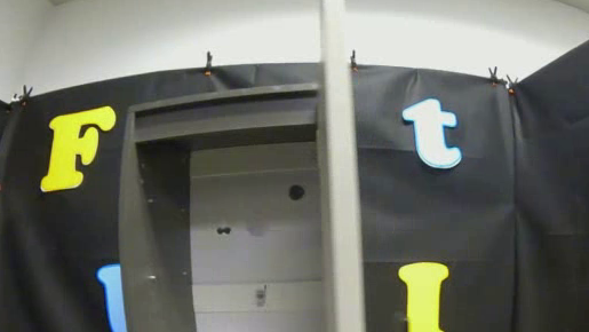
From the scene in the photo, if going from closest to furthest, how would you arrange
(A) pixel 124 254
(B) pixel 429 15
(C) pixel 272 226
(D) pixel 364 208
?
(A) pixel 124 254 < (C) pixel 272 226 < (D) pixel 364 208 < (B) pixel 429 15

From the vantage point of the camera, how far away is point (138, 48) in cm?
119.0

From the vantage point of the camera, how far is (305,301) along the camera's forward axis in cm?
75.7

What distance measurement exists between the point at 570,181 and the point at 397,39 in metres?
0.770

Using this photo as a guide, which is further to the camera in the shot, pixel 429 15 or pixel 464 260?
pixel 429 15

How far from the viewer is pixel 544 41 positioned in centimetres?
122.4

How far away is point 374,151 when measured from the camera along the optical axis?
1045mm

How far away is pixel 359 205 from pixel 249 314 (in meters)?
0.442

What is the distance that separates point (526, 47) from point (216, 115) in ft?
4.104

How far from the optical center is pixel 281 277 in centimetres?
78.0

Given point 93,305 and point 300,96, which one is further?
point 93,305

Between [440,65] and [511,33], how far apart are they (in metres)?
0.422

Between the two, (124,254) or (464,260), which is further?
(464,260)

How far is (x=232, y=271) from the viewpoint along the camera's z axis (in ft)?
2.603

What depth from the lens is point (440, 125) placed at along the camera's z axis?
1.072m

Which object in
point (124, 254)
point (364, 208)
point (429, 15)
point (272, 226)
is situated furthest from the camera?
point (429, 15)

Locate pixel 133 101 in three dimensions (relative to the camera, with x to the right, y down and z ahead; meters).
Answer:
(-0.491, -0.251, 1.067)

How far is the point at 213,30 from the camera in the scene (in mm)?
1219

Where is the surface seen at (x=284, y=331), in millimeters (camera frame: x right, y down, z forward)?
(-31, 409, 744)

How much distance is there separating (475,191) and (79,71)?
1.402 meters

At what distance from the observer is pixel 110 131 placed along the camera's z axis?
1036 millimetres

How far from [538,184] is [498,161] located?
0.153 metres

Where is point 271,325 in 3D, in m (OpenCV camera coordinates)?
(-0.059, 0.394, 0.750)
